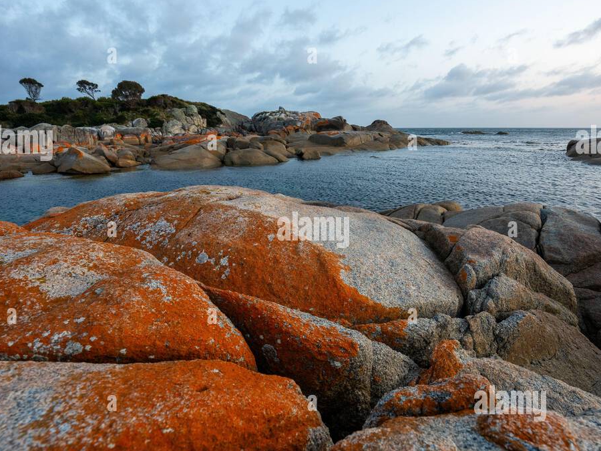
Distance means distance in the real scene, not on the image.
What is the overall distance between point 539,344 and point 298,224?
7.14 meters

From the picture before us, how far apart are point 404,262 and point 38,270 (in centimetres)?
886

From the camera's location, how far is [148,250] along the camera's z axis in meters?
10.5

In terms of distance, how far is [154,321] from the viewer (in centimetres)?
606

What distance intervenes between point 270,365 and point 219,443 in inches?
101

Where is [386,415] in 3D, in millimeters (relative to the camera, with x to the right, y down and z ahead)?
(1248, 2747, 4897)

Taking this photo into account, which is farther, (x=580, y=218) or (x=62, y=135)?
(x=62, y=135)

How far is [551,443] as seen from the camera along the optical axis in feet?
12.2

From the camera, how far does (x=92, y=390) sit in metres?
4.45

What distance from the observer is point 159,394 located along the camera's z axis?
14.8 feet

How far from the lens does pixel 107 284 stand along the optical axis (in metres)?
6.81

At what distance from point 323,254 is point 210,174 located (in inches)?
1876

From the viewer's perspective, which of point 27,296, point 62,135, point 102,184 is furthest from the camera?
point 62,135

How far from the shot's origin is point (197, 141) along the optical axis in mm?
73097

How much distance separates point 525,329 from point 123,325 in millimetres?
8819

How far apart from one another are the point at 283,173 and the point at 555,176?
36513 mm

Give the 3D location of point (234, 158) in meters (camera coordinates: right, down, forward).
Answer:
(-11.20, -11.28, 63.94)

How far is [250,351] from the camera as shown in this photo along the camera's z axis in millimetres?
6710

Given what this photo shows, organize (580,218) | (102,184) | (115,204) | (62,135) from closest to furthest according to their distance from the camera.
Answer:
(115,204)
(580,218)
(102,184)
(62,135)

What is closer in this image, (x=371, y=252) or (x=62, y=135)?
(x=371, y=252)

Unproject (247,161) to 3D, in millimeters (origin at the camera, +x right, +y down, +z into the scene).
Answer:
(-9051, -10751, 64029)

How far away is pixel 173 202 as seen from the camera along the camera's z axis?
12.3 metres

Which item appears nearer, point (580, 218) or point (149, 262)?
point (149, 262)
